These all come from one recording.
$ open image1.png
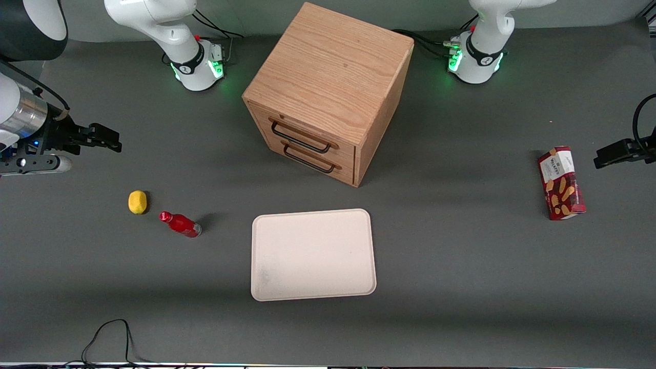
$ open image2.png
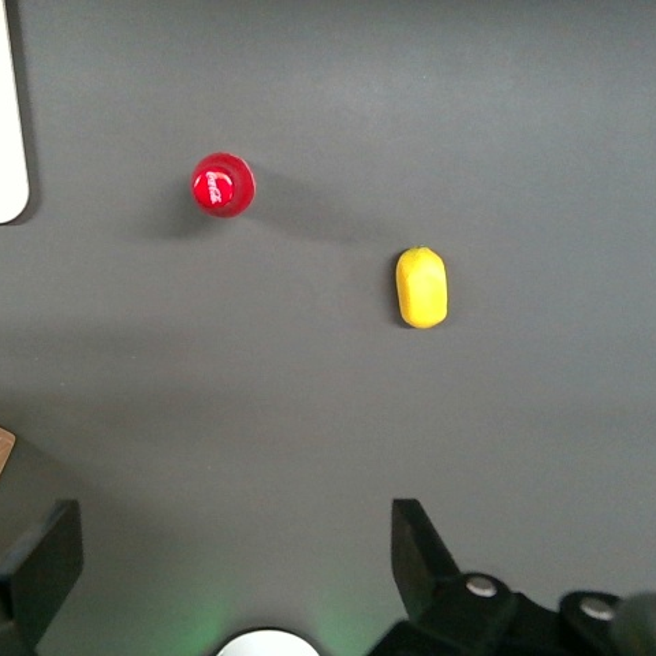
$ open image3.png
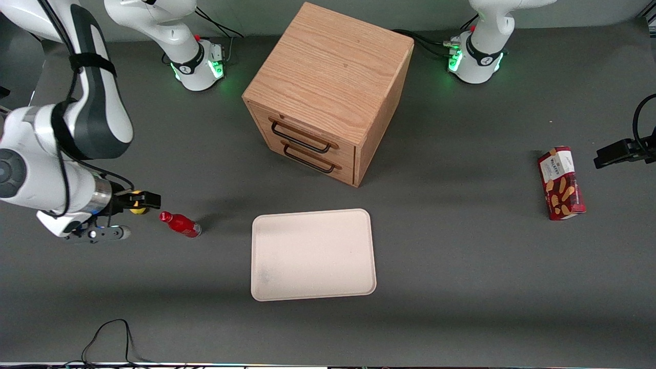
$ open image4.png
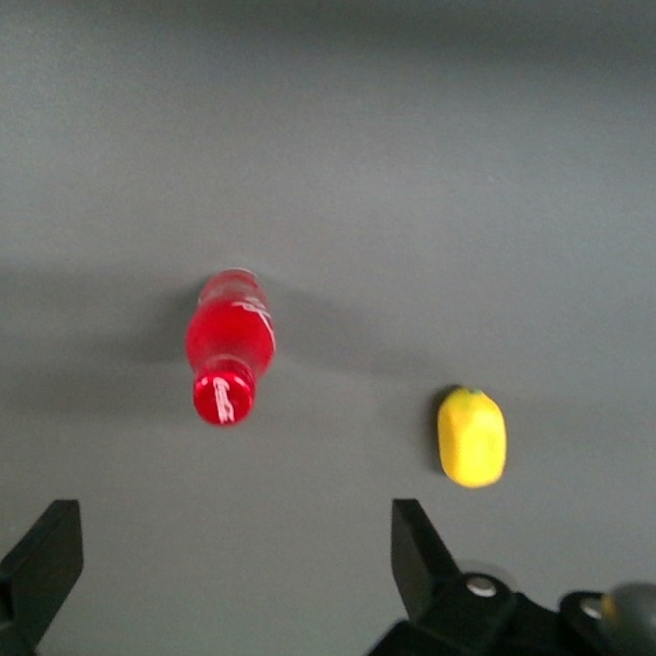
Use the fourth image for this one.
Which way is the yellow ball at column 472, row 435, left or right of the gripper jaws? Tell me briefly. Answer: I'm going with right.
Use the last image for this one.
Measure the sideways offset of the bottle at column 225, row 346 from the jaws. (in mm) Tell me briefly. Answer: For the bottle at column 225, row 346: 8 mm to the left.
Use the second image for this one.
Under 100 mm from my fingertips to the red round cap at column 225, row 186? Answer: no
